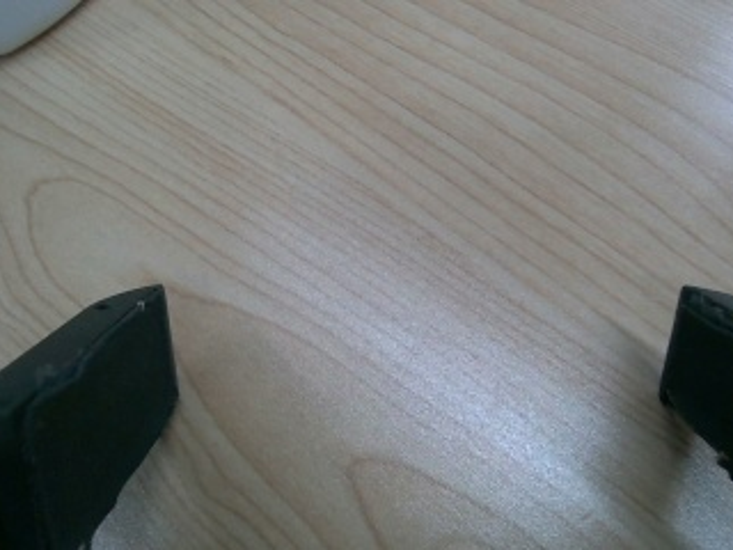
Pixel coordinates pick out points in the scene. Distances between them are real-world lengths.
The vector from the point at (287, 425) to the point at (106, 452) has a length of 3.4 centimetres.
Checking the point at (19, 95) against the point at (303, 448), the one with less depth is the point at (303, 448).
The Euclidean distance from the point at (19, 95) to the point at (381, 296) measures 11.2 centimetres.
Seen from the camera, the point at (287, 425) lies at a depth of 9.3 centimetres.
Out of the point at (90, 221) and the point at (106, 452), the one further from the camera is the point at (90, 221).
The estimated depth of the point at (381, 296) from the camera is 10.5 centimetres.
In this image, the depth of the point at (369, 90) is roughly 13.1 centimetres.
